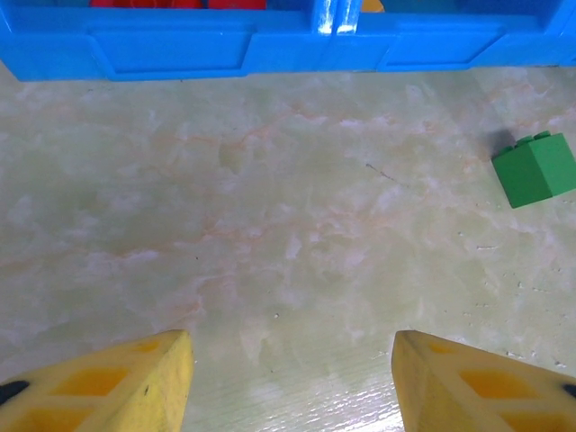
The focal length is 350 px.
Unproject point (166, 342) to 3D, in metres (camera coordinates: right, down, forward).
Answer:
(-0.028, 0.029, 0.081)

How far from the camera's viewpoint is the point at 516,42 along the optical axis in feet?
0.718

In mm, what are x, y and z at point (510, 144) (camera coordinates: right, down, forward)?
(168, -54, 264)

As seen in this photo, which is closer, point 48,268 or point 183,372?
point 183,372

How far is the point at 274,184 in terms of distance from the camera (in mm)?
214

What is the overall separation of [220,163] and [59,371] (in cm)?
15.3

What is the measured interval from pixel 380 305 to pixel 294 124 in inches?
4.88

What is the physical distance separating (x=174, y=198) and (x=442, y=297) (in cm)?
17.5

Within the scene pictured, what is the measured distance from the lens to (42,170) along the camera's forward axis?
0.608 ft

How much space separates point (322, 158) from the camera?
8.85 inches

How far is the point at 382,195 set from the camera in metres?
0.229

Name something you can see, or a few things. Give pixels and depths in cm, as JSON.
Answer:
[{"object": "loose green lego", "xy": [534, 169], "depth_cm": 22.8}]

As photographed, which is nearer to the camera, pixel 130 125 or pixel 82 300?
pixel 82 300

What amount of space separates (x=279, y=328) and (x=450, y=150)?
170 millimetres

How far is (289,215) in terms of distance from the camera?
212mm

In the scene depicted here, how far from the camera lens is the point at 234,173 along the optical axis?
0.209 metres

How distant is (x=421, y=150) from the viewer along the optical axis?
0.800ft

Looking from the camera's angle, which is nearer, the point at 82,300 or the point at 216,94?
the point at 82,300
